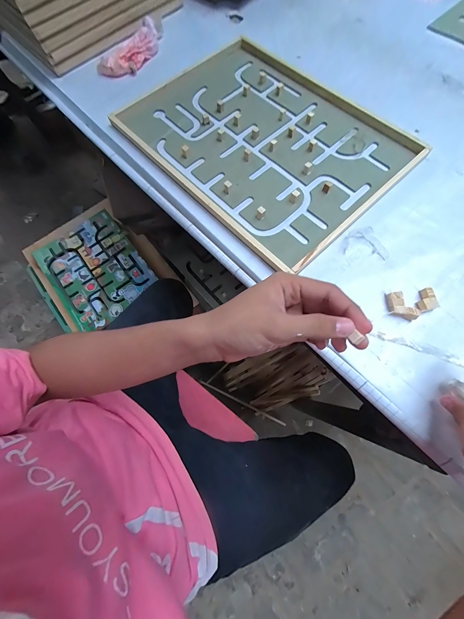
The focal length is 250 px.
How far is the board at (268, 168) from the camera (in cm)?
39.0
